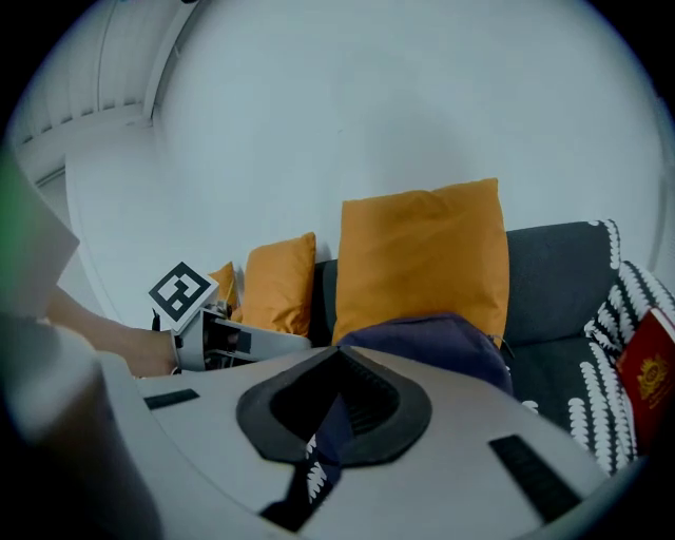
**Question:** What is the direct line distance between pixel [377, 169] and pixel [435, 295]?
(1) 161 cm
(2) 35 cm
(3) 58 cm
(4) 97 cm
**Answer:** (2)

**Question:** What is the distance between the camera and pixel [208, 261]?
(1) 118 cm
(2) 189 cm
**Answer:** (1)

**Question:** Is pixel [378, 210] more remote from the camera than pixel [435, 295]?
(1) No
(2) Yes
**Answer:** (2)

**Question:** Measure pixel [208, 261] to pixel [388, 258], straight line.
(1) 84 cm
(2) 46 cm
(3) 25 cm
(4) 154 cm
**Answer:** (4)

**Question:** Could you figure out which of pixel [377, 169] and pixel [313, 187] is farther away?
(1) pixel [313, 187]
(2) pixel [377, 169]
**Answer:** (1)

